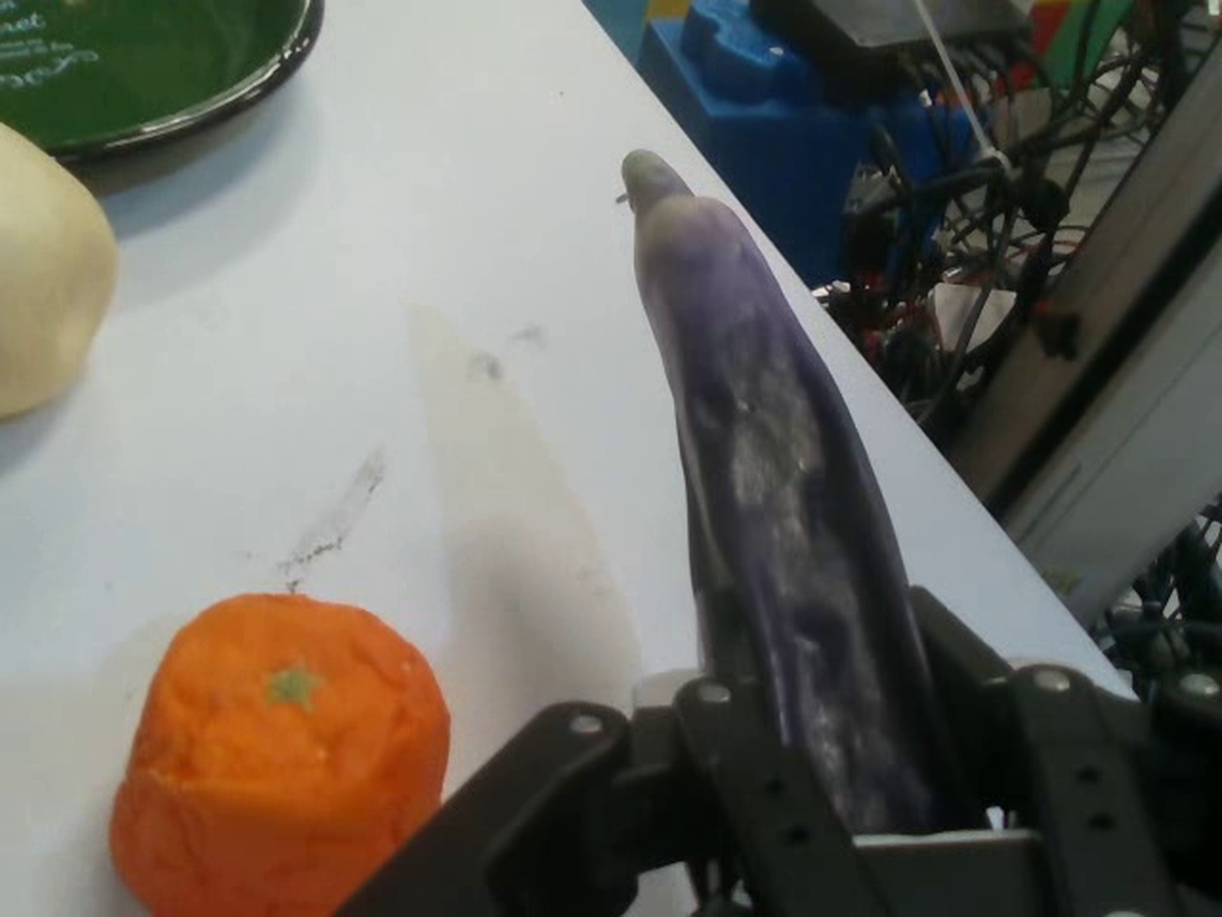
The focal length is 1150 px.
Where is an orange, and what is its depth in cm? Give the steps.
Location: (283, 772)
Edge pixels: (130, 755), (447, 755)
Span in the image = 447 - 130 = 317 px
Physical span ≈ 5.5 cm
Distance from the camera = focal length * physical span / span in the image = 1150 * 5.5 / 317 = 20.0 cm
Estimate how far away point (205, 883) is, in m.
0.20
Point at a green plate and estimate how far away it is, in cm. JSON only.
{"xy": [172, 85], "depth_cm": 39.2}
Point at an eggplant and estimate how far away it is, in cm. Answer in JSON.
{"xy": [772, 480], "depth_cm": 18.0}
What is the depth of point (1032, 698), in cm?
12.8
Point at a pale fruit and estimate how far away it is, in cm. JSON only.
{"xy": [41, 258], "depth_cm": 25.9}
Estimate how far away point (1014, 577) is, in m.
0.34
